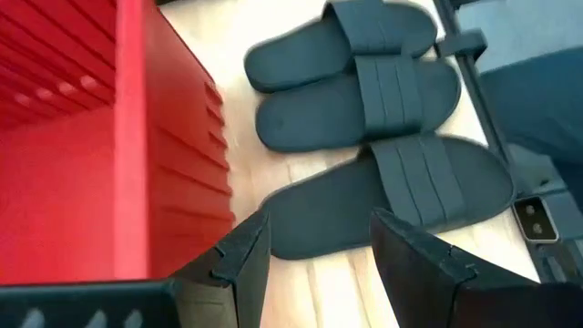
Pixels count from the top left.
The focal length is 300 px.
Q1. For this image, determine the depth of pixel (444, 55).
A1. 362 millimetres

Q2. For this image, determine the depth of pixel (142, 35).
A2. 206 millimetres

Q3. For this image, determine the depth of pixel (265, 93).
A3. 384 millimetres

